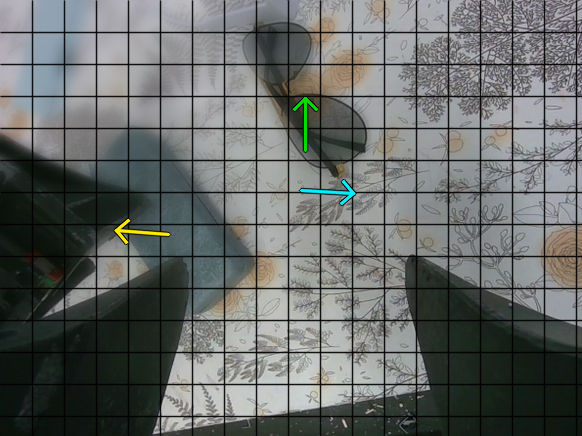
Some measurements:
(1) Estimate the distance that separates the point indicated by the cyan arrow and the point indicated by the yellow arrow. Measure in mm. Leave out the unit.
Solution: 164
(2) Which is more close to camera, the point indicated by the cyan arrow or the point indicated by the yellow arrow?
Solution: point indicated by the yellow arrow
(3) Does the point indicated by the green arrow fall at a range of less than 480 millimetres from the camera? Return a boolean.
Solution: true
